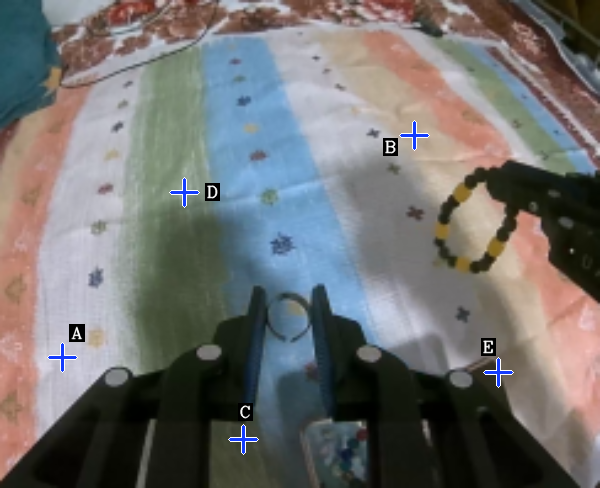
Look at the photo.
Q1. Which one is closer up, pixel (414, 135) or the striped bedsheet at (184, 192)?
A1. The striped bedsheet at (184, 192)

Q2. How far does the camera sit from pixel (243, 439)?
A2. About 19.3 cm

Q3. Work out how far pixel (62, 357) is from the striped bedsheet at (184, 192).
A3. About 21.5 cm

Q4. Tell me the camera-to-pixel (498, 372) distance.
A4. About 16.5 cm

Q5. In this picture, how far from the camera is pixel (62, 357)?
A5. About 20.5 cm

